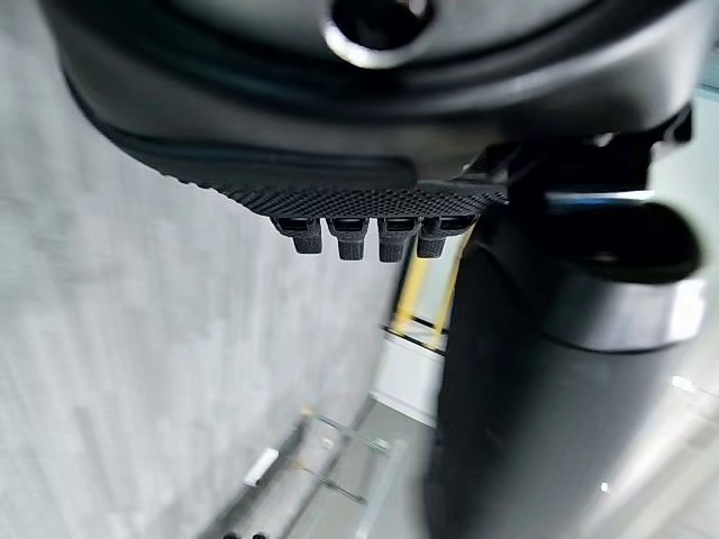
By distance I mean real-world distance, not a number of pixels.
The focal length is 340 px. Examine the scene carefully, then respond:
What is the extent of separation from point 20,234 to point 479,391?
813mm

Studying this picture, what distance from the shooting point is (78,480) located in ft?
2.895

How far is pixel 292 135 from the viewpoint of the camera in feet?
0.177

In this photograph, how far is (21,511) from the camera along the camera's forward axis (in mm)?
767

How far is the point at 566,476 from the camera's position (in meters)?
0.066

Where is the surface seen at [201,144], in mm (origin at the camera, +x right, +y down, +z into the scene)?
(-31, -24, 60)

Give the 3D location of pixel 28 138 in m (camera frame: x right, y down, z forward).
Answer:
(-0.553, -0.230, 0.536)

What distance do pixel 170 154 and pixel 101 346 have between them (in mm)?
971

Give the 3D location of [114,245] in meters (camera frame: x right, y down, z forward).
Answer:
(-0.564, -0.081, 0.737)

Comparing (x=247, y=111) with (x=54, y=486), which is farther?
(x=54, y=486)

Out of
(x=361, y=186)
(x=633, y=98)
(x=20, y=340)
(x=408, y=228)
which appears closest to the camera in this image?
(x=633, y=98)

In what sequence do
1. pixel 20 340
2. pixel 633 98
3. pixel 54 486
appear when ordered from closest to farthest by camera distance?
pixel 633 98 → pixel 20 340 → pixel 54 486

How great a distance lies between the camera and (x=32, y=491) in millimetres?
777

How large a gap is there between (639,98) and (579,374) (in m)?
0.040

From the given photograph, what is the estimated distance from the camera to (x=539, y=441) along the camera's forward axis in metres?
0.063

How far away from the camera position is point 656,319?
0.165 ft

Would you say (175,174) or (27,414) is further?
(27,414)

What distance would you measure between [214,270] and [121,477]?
0.678 m

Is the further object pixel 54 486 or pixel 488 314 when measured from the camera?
pixel 54 486

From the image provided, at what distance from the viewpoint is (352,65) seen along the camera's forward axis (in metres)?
0.045

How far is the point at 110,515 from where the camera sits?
1033 millimetres

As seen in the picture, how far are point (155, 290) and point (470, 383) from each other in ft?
3.250

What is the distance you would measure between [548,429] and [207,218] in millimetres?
1017
